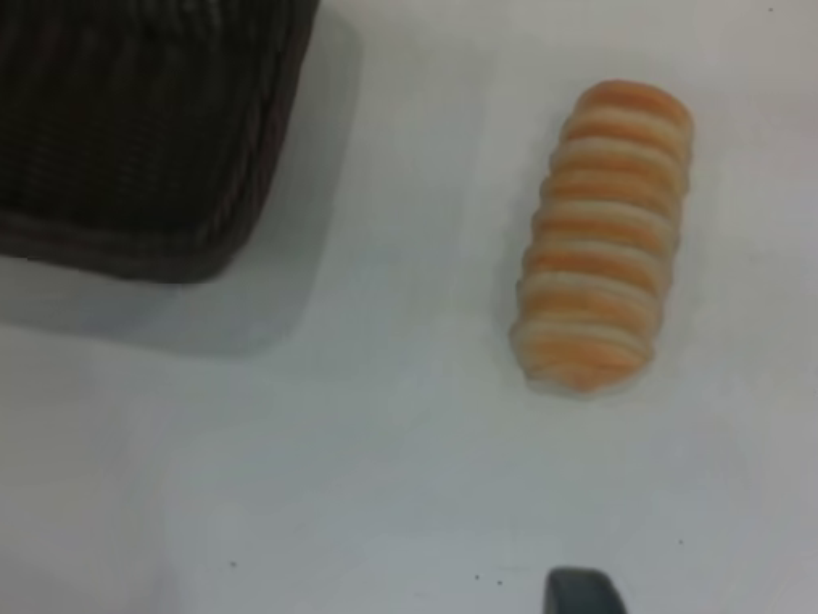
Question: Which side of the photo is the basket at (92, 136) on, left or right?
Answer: Left.

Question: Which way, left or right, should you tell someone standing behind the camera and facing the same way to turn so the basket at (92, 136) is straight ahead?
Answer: Left.

